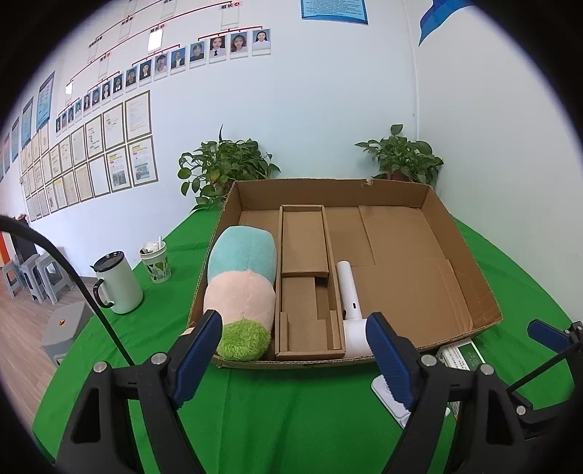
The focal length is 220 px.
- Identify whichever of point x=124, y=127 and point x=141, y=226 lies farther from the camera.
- Point x=141, y=226.
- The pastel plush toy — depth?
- 24.1 cm.
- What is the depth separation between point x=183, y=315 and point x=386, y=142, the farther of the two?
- 61.1 cm.
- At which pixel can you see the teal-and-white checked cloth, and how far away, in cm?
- Not found.
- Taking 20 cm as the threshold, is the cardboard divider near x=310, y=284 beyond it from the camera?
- Yes.
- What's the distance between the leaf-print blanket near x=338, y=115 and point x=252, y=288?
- Not in frame.
